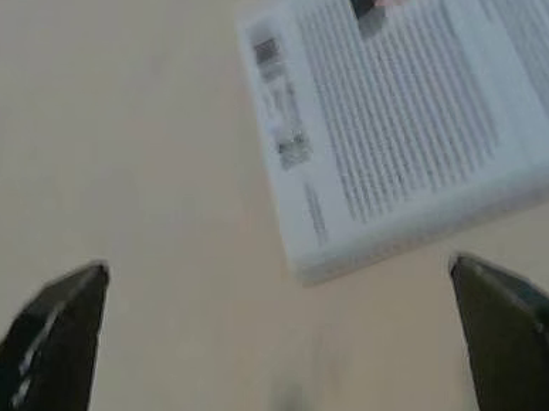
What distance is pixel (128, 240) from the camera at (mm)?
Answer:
338
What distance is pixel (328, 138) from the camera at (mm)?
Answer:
261
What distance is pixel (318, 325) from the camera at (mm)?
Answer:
246
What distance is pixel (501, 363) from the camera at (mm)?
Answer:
95
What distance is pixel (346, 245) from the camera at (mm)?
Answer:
241
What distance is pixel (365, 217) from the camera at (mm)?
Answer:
240
